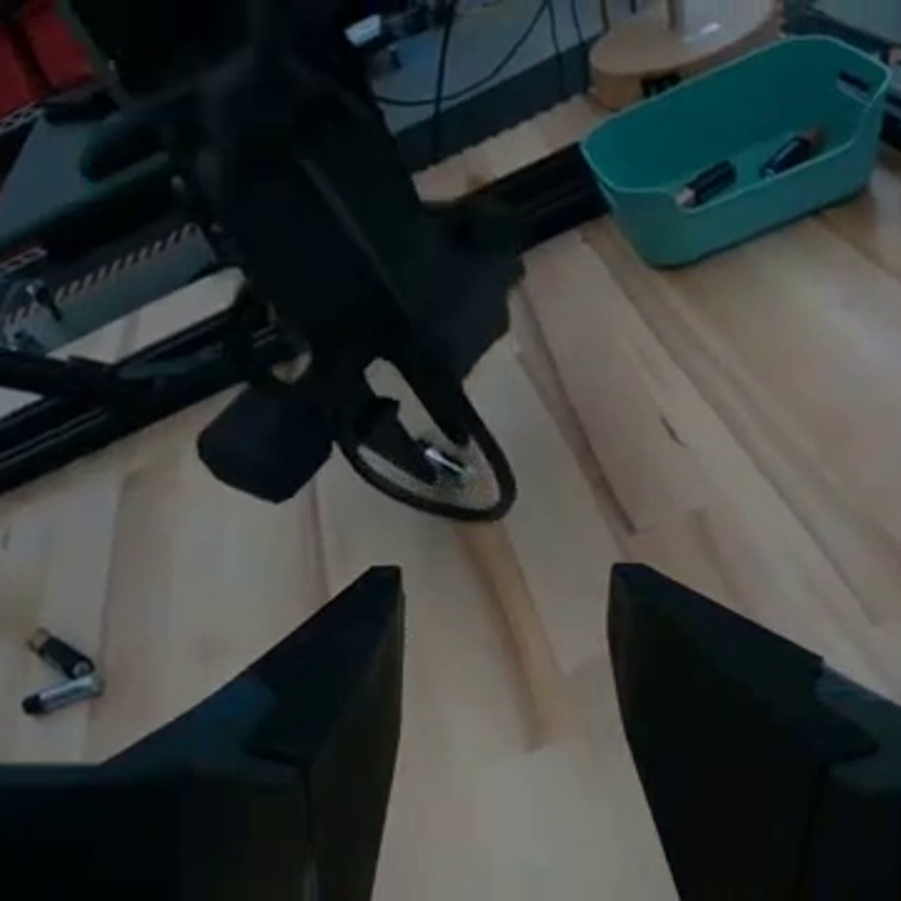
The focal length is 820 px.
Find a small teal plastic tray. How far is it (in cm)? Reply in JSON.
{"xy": [804, 86], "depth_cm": 48.7}
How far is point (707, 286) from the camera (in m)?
0.45
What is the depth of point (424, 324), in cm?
29.7
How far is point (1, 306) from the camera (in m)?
2.90
